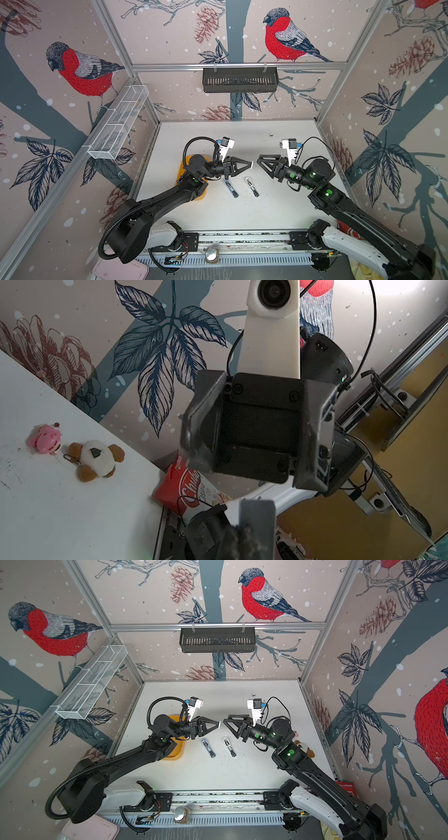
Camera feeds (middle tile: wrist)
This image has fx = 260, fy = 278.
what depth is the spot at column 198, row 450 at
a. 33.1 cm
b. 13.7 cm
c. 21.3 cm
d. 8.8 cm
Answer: b
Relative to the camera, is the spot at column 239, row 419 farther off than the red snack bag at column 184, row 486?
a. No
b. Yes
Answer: a
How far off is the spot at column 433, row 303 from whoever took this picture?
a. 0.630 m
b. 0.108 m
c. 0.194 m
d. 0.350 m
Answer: a
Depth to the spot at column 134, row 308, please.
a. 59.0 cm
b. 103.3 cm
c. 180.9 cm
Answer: a
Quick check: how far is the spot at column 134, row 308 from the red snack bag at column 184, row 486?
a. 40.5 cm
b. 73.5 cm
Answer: a
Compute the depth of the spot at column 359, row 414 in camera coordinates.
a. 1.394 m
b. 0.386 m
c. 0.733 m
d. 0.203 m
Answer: c
